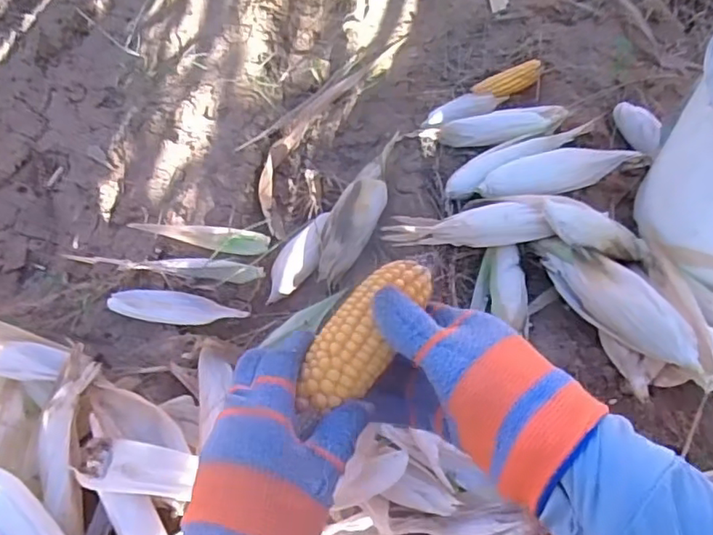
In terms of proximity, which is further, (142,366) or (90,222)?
(90,222)

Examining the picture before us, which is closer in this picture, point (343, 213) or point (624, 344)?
point (624, 344)

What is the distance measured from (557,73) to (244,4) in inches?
25.87

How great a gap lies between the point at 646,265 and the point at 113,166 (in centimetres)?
89.2

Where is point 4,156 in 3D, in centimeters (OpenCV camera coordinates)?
(-63.0, -19.9, 104.5)

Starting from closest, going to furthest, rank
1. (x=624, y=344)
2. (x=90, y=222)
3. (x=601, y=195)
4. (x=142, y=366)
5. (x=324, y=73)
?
(x=624, y=344) < (x=142, y=366) < (x=601, y=195) < (x=90, y=222) < (x=324, y=73)

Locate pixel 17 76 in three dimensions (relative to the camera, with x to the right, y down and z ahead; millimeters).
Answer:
(-679, -381, 1167)

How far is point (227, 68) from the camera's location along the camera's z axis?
1.15 meters

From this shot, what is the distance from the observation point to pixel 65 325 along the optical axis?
2.840 ft

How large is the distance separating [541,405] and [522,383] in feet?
0.05

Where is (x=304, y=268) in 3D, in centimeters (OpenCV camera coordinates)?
(-8.2, 0.2, 91.7)

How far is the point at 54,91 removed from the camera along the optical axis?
3.785 feet

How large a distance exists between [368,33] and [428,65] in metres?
0.23

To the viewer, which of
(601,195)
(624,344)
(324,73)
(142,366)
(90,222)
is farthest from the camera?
(324,73)

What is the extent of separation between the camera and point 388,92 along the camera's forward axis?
110.2 cm

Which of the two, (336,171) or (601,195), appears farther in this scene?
(336,171)

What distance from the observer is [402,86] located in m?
1.09

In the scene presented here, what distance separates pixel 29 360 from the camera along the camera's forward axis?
764 mm

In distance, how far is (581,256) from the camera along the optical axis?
0.79 m

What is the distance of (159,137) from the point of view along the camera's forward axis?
1.07 m

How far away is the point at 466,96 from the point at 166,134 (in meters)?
0.55

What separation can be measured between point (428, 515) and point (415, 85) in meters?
0.75

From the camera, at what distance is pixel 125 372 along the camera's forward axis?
2.617ft
